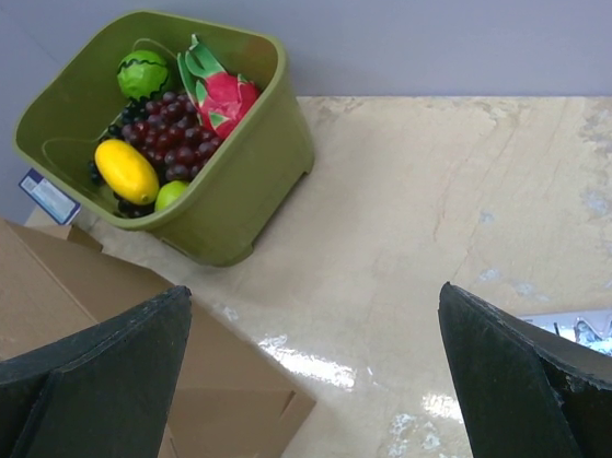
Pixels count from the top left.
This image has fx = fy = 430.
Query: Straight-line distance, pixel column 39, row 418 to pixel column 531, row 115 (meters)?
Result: 0.578 m.
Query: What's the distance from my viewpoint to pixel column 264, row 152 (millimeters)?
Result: 486 mm.
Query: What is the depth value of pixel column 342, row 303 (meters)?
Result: 0.492 m.
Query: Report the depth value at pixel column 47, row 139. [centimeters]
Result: 63.6 cm.
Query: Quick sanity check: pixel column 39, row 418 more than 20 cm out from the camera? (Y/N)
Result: N.
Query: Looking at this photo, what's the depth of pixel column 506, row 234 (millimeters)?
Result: 462 mm.
